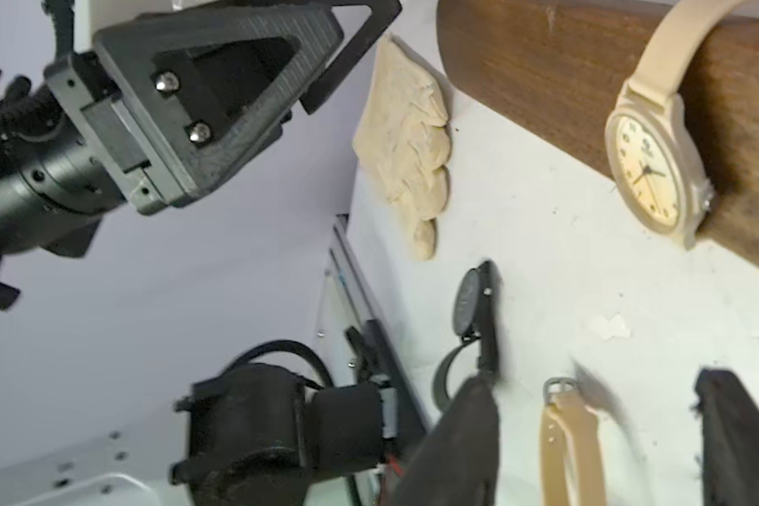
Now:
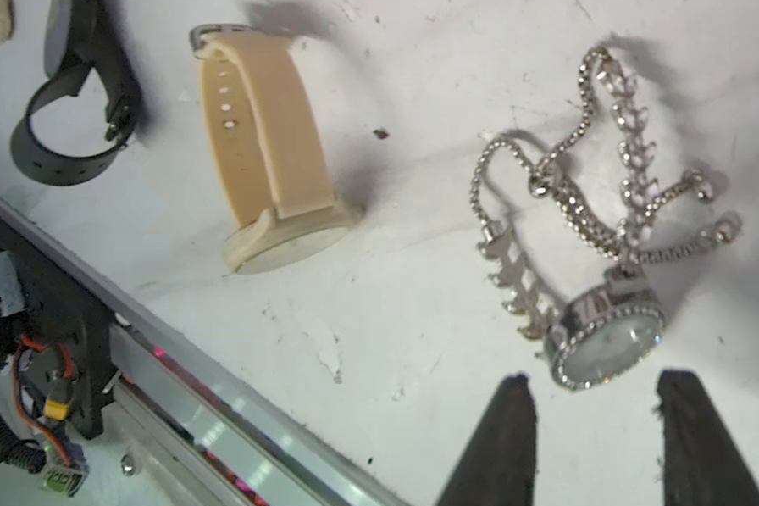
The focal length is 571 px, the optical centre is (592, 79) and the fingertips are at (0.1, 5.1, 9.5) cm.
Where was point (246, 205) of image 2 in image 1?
out of view
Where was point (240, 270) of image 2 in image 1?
out of view
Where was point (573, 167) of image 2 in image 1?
out of view
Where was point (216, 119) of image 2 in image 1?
[545, 459]
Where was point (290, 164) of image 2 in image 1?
out of view
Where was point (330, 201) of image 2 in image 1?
out of view
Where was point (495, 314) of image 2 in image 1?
out of view
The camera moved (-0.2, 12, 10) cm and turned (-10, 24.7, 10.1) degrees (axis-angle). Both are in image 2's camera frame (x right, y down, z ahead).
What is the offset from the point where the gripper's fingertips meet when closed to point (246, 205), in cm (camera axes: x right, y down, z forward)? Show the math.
Match in image 1: out of view, so can't triangulate
Depth ≈ 17.9 cm
Right of the camera ≈ -10.9 cm
Down from the camera ≈ 3.7 cm
From the fingertips = (right, down, depth) - fingertips = (-10.9, 3.7, 17.9) - (0.1, 5.1, 9.5) = (-11.0, -1.4, 8.4) cm
Between the fingers? no
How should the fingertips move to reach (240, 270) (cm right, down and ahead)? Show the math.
Match in image 1: out of view, so can't triangulate
Depth ≈ 15.3 cm
Right of the camera ≈ -9.5 cm
Down from the camera ≈ 4.8 cm
From the fingertips = (right, down, depth) - fingertips = (-9.5, 4.8, 15.3) - (0.1, 5.1, 9.5) = (-9.6, -0.3, 5.8) cm
Between the fingers? no
